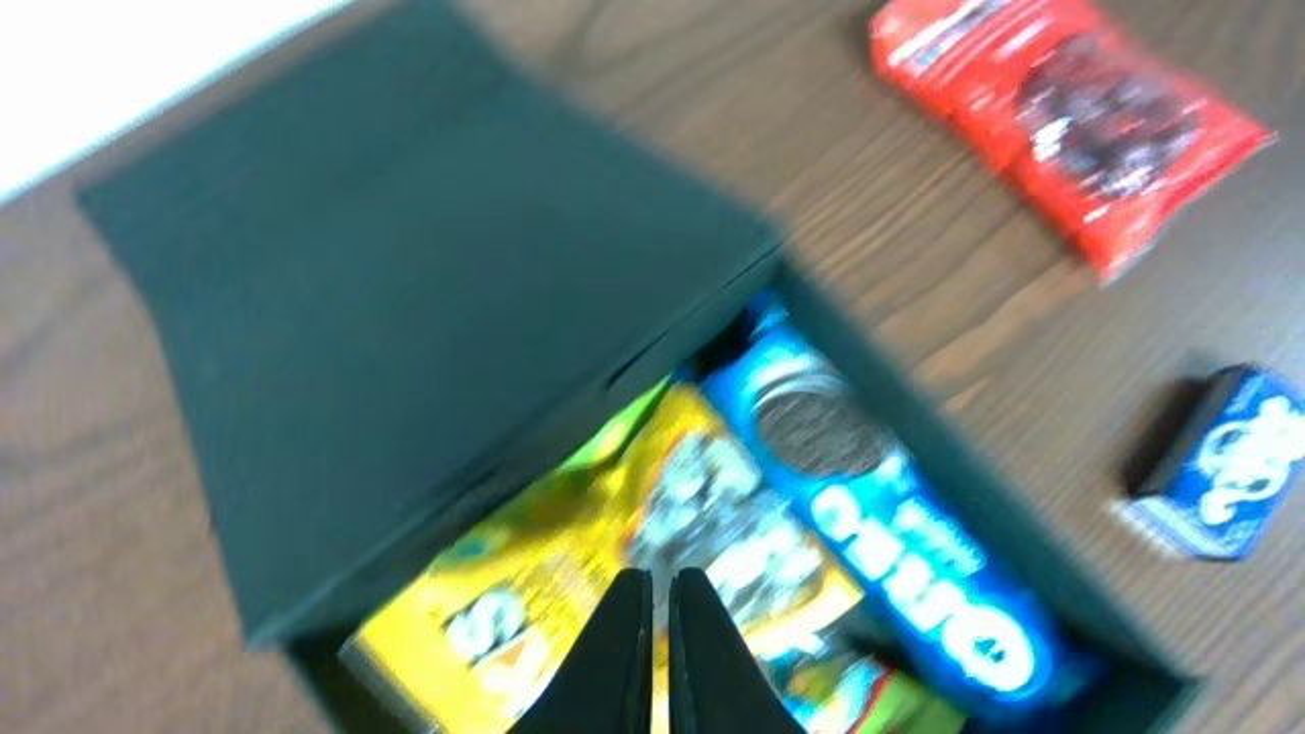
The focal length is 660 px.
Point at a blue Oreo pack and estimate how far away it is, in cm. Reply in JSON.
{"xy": [989, 653], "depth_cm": 21.6}
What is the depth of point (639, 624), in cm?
7.4
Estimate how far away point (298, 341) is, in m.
0.249
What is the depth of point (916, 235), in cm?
31.3
